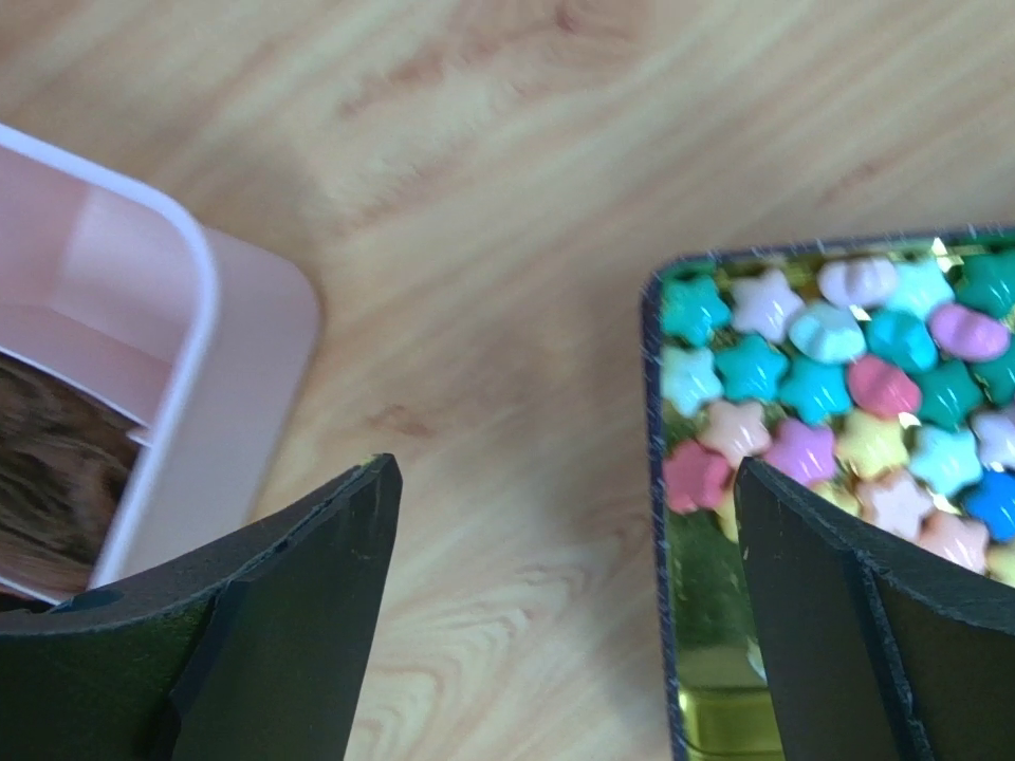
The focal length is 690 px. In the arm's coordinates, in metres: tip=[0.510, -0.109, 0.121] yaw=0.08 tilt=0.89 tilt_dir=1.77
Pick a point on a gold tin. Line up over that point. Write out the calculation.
Gold tin: at (723, 693)
Where the gripper would land: (610, 442)
Error right in the picture: about 0.042 m
Error up in the picture: about -0.090 m
Picture right, in the arm's axes = (cos(yaw), sin(yaw)) = (cos(0.08), sin(0.08)) = (0.997, 0.080)
Picture up, in the arm's axes = (-sin(yaw), cos(yaw)) = (-0.080, 0.997)
Move = error right * picture right + error up * picture up = 0.042 * (0.997, 0.080) + (-0.090) * (-0.080, 0.997) = (0.049, -0.086) m
Goal = tip + move = (0.510, -0.109) + (0.049, -0.086) = (0.559, -0.195) m
Length of the move = sqrt(0.049^2 + (-0.086)^2) = 0.099 m
Lined up before the move (within 0.02 m)? 0.099 >= 0.02, so no
